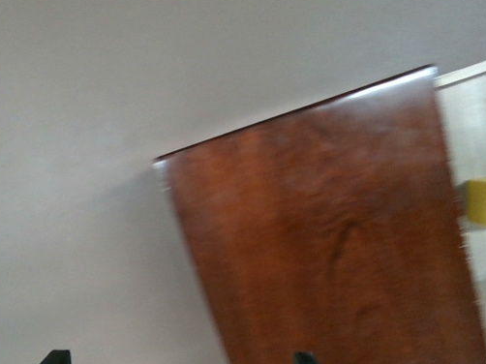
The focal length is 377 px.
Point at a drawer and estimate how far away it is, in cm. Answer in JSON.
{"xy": [478, 119], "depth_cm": 52.6}
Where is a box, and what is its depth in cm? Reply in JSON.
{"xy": [328, 255], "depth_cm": 36.1}
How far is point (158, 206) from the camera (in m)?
0.579
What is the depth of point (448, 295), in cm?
36.3
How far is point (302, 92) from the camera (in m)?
0.530
